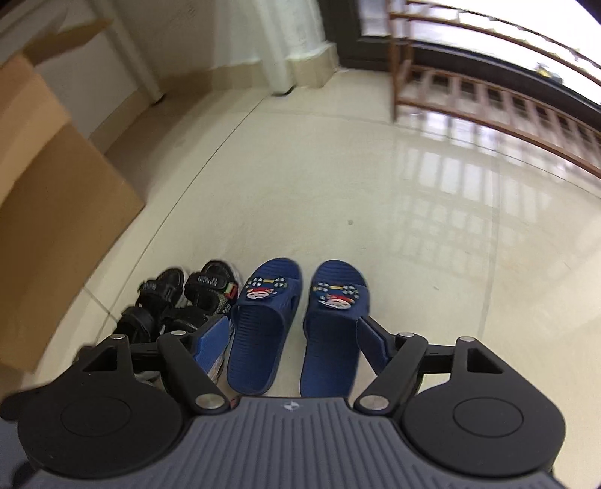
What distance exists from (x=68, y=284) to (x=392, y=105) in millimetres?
840

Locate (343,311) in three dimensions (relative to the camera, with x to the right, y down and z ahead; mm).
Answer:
(62, 73, 325)

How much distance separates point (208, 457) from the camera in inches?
1.53

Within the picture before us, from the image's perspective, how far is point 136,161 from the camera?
0.732m

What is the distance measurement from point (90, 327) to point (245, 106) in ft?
2.304

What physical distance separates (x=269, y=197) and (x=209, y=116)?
43.5cm

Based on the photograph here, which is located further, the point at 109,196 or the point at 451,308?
the point at 109,196

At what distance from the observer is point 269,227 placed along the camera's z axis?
0.481m

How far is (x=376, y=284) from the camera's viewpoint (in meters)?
0.387

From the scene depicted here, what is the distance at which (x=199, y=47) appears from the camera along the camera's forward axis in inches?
27.65

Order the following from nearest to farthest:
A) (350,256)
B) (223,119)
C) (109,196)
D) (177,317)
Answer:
(177,317), (350,256), (109,196), (223,119)

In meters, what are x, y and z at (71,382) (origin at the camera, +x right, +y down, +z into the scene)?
(-0.059, 0.035, 0.050)

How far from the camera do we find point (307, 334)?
35.3cm

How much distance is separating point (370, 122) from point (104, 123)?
0.955 metres

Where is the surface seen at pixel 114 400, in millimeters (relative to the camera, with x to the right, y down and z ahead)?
(-42, 36, 49)

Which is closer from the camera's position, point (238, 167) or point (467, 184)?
point (467, 184)

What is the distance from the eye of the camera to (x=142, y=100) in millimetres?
912

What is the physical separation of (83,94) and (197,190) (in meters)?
0.716

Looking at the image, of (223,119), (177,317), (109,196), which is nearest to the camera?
(177,317)

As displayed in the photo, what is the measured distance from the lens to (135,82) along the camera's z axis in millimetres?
851

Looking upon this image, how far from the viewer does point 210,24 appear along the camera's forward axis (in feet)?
1.996

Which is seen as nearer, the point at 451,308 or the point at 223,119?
the point at 451,308

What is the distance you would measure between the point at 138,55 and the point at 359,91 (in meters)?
0.853
